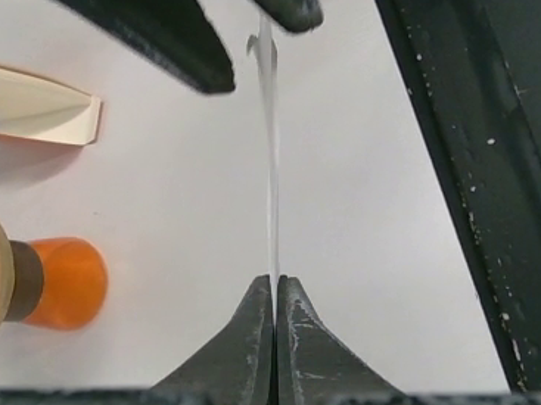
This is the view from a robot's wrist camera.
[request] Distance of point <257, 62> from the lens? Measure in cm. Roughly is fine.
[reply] That's 52 centimetres.
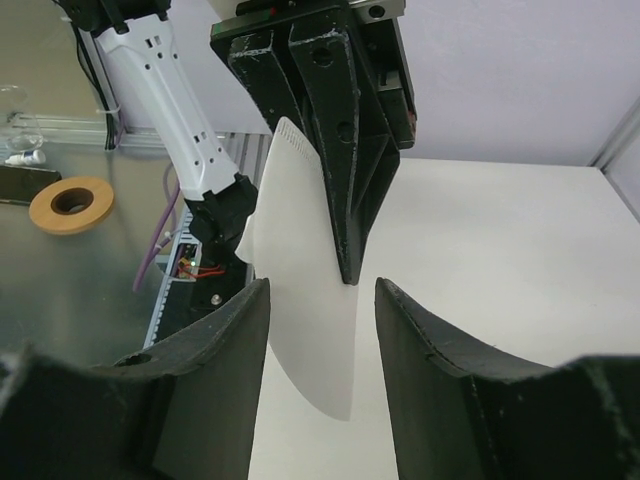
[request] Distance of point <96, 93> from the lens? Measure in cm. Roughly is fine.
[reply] That's 71 centimetres.
